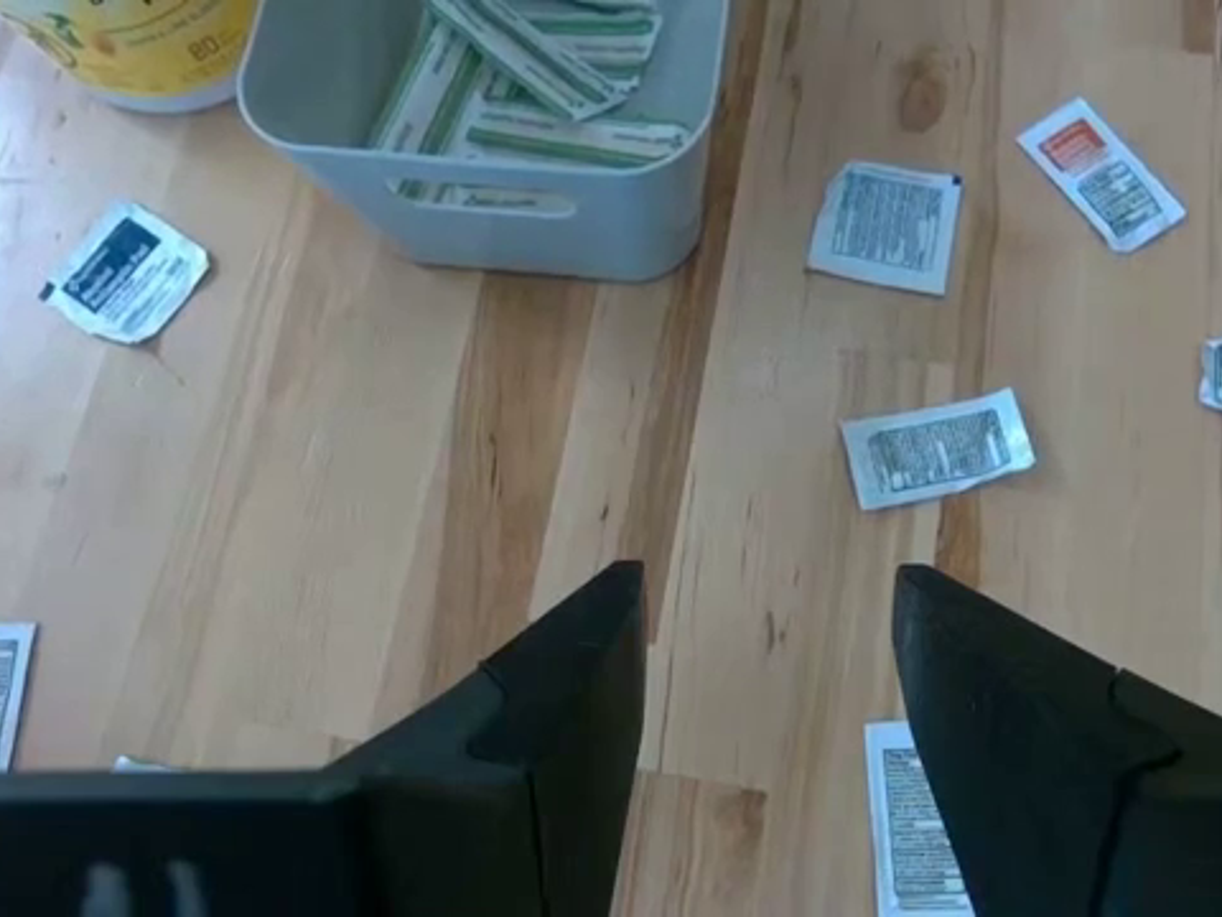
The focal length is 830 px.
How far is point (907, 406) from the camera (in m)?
0.290
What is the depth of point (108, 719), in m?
0.273
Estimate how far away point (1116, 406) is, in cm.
28.7
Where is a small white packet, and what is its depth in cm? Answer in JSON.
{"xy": [1075, 149], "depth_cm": 31.2}
